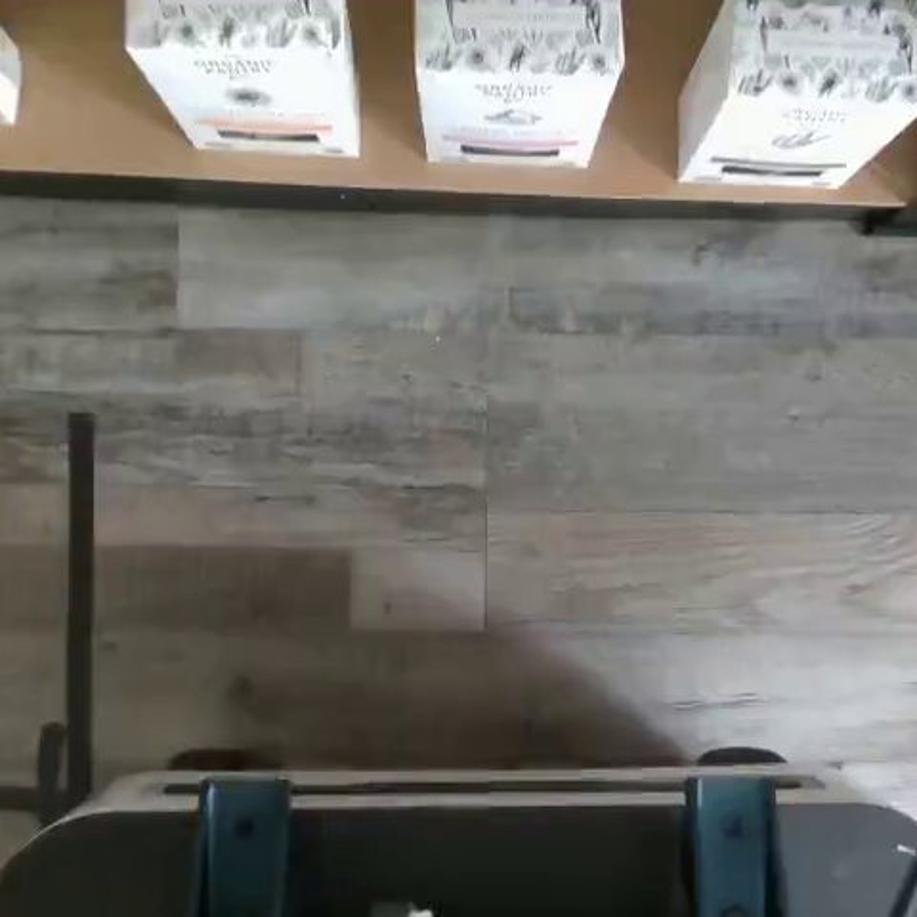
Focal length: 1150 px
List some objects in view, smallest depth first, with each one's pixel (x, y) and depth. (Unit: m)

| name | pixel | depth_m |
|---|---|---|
| white food box | [533, 83] | 0.688 |
| white food box | [235, 75] | 0.707 |

